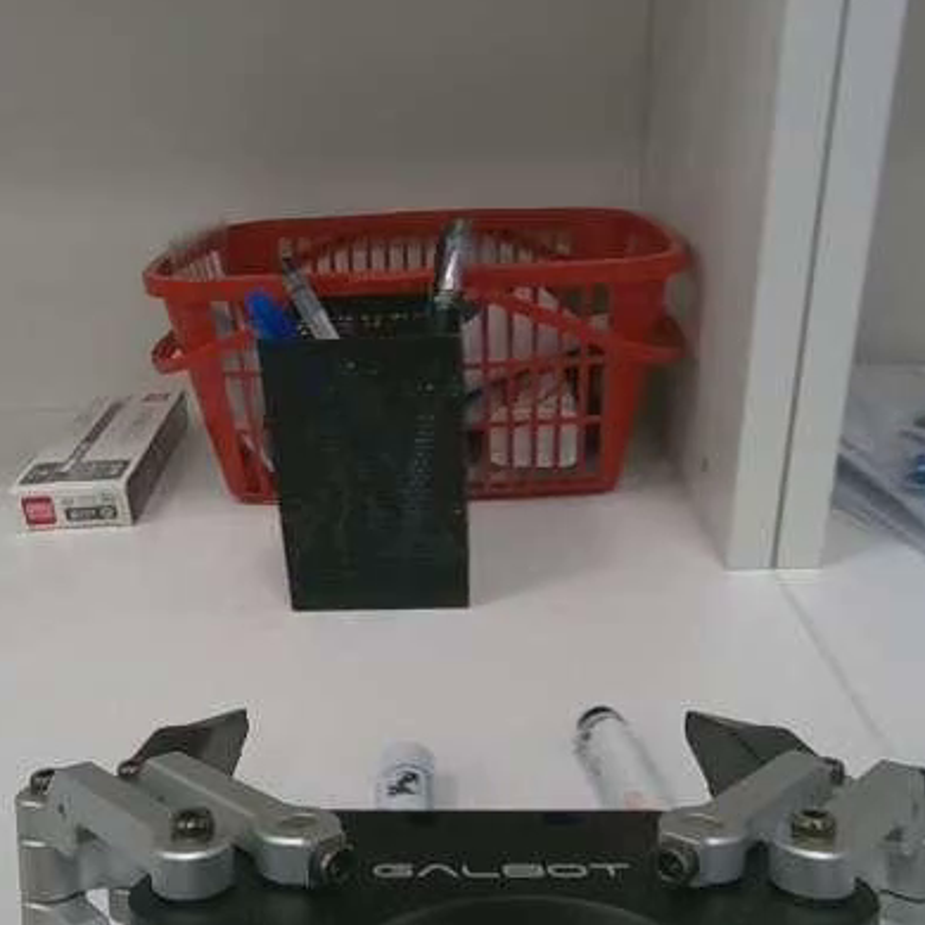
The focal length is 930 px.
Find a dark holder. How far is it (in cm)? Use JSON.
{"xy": [364, 404], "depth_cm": 33.0}
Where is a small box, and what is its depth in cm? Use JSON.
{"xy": [88, 480], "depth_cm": 44.7}
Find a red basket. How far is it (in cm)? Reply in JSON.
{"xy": [568, 330], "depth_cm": 39.1}
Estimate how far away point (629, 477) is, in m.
0.475
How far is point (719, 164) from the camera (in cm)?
37.7
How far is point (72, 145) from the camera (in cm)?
54.6
